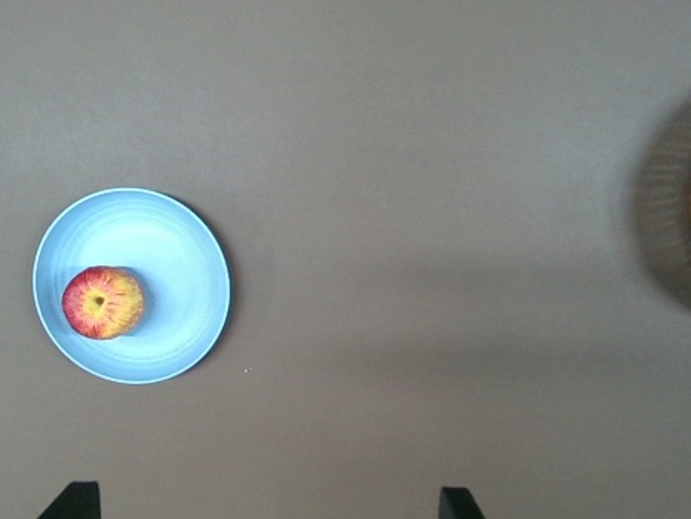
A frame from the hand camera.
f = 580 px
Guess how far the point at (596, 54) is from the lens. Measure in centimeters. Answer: 59.1 centimeters
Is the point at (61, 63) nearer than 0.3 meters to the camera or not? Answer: No
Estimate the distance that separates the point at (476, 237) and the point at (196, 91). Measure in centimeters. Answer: 31.7 centimeters
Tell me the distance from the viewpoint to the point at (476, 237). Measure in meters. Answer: 0.601 meters
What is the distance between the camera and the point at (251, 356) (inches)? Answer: 23.6 inches
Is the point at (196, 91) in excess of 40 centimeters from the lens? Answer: Yes
